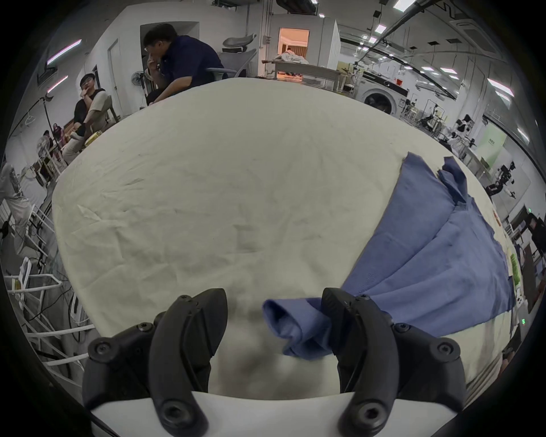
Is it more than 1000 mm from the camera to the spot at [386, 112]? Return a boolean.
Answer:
True
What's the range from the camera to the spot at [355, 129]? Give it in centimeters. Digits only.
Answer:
32.2
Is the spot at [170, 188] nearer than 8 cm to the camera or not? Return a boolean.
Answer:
False
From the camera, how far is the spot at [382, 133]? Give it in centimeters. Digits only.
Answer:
34.9
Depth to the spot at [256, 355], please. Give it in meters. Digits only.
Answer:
0.085
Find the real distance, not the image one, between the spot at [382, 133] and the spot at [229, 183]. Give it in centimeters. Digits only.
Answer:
45.0
